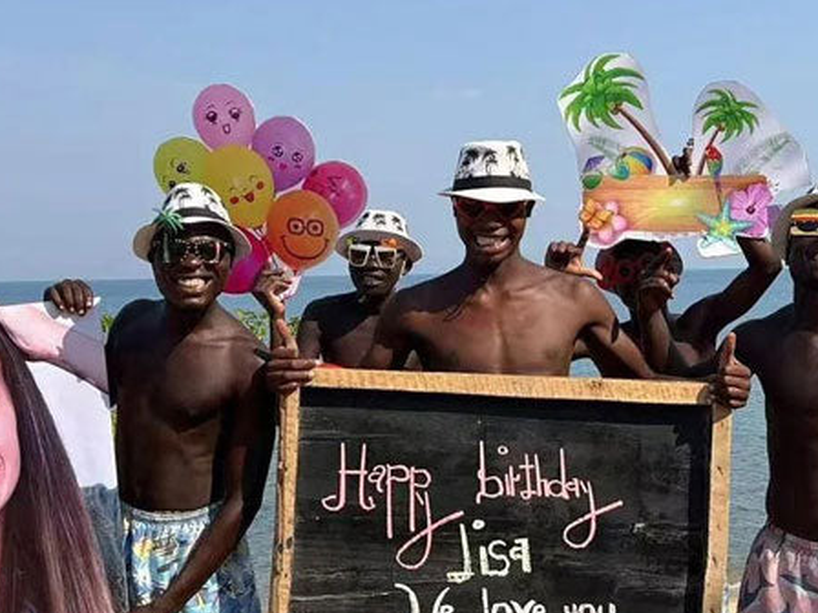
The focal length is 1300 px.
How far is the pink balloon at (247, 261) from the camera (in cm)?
630.1
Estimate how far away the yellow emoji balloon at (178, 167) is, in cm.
712.5
